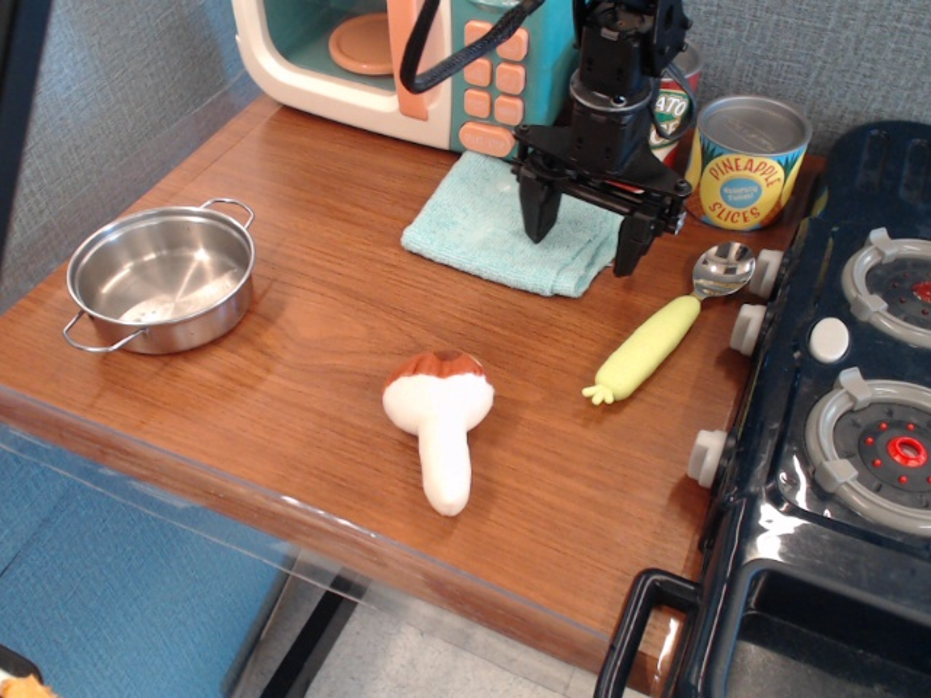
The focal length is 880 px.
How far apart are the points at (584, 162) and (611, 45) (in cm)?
7.0
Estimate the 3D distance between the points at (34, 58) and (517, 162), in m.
0.371
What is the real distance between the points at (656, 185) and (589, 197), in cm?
4.4
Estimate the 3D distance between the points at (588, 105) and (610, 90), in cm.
1.2
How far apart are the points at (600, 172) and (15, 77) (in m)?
0.351
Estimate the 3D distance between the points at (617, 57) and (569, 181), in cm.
9.0
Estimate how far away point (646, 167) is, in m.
0.464
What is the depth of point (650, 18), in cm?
40.9
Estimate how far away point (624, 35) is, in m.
0.400
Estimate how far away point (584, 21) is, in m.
0.409
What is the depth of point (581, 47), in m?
0.419
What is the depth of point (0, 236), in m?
0.154
